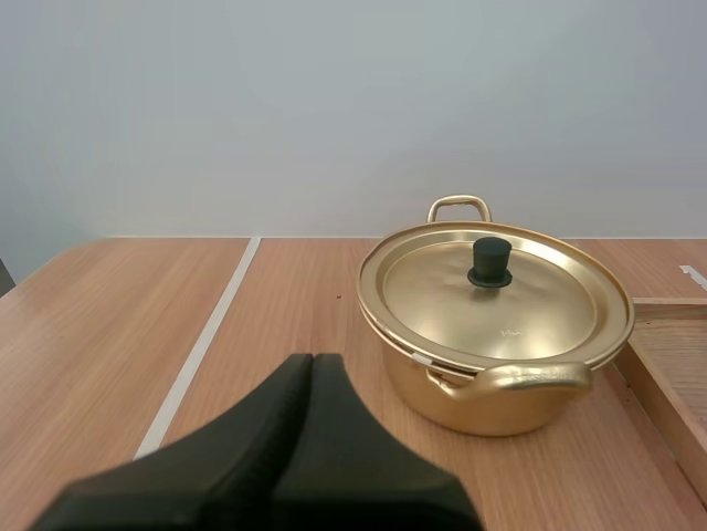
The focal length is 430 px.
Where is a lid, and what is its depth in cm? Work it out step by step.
Pixel: (477, 295)
Edge pixels: (379, 242), (610, 359)
Span in the image = √((610 - 379)² + (359 - 242)²) = 259 px
Physical span ≈ 16.9 cm
Depth = focal length × physical span / span in the image = 430 × 16.9 / 259 = 28.1 cm
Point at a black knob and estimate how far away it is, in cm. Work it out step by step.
Pixel: (489, 271)
Edge pixels: (489, 237), (489, 287)
Span in the image = 287 - 237 = 50 px
Physical span ≈ 3.2 cm
Depth = focal length × physical span / span in the image = 430 × 3.2 / 50 = 27.5 cm
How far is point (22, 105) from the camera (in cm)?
43.5
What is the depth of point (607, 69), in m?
0.394
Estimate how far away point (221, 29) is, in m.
0.391
